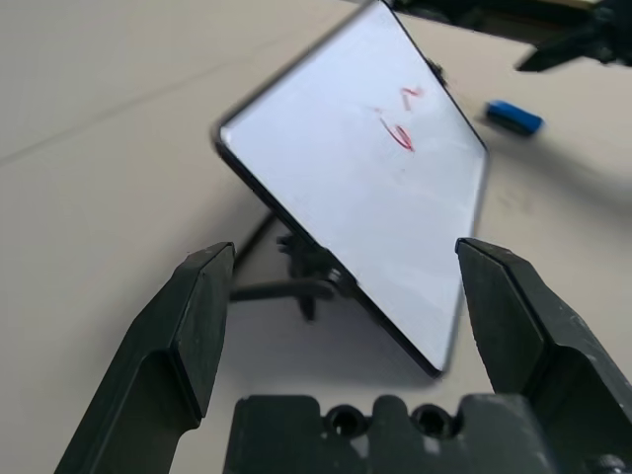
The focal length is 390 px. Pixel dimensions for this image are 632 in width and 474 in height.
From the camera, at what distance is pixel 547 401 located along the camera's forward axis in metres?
0.074

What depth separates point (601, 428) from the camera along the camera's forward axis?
2.51 inches

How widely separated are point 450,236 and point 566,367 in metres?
0.138

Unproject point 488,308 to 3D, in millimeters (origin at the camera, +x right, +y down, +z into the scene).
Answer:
(43, 17, 98)

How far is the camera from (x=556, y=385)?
0.073m

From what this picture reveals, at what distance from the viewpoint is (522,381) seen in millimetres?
77

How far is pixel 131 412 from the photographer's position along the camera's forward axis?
6.8 centimetres

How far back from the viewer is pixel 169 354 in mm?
75

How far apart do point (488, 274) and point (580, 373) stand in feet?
0.110

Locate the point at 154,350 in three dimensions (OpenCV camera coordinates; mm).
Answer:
(-31, 21, 75)

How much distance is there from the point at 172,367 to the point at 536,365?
0.234 feet

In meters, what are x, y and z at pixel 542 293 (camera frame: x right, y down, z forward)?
(0.050, 0.012, 0.086)

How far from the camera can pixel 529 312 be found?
8.2cm

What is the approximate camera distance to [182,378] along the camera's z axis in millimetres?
79

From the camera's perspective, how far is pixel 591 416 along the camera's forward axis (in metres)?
0.066

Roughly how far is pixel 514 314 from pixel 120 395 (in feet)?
0.265
